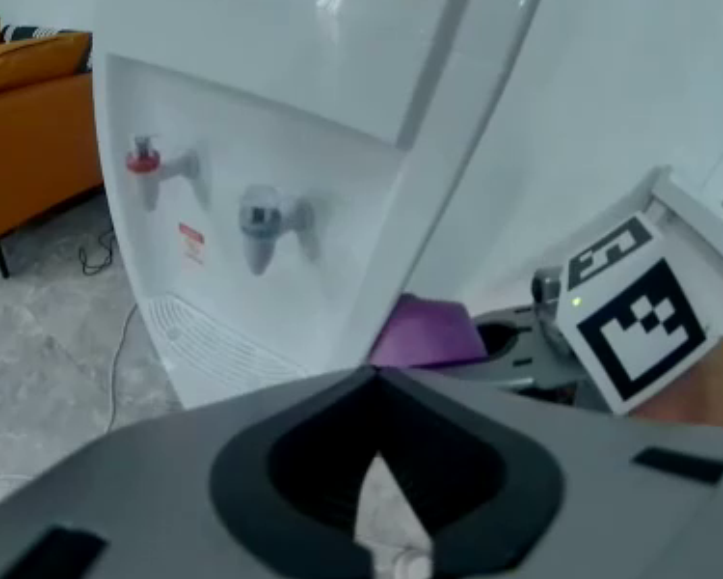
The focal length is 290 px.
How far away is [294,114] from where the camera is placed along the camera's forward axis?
15.7cm

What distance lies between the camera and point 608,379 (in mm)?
109

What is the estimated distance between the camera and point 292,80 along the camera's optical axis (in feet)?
0.374

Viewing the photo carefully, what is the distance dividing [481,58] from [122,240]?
366mm

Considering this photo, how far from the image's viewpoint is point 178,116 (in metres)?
0.184

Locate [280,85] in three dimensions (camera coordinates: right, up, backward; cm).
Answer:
(-4.2, 9.7, -11.7)

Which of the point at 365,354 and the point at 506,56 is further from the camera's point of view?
the point at 365,354

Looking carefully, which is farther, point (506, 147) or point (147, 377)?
point (147, 377)

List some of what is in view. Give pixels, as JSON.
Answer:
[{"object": "orange sofa", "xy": [6, 128]}]

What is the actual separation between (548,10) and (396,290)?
2.062 feet

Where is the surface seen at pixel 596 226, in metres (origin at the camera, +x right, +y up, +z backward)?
(0.568, 0.128, -0.567)

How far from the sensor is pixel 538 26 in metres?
0.350

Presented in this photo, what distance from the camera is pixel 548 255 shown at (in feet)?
2.169

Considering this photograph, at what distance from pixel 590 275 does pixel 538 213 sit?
1.899 ft

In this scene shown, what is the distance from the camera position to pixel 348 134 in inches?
6.02

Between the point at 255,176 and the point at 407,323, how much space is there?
0.152 m

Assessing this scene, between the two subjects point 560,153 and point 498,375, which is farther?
point 560,153

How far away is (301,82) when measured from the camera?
0.372 ft
